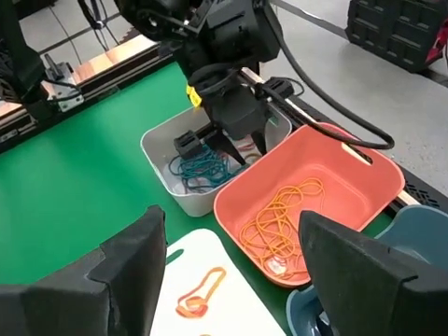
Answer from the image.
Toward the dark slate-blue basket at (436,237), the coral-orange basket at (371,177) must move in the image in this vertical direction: down.
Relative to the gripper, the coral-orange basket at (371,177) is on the right.
